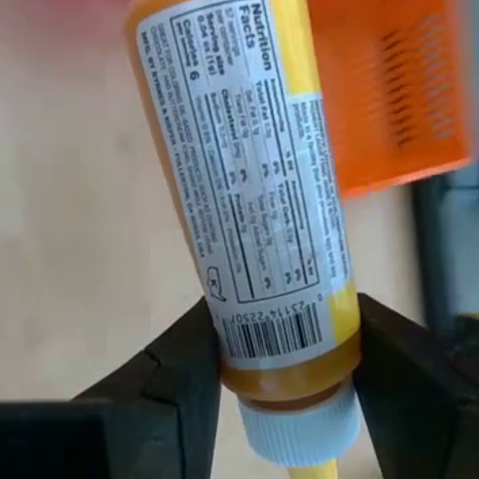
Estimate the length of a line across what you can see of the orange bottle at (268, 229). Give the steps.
Actual size ~ 2.9 cm
Endpoints: (188, 244), (342, 217)
Size in the image = sqrt((342 - 188)**2 + (244 - 217)**2) = 156 px
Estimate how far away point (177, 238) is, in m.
0.234
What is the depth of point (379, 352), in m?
0.083
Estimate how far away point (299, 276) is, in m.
0.078
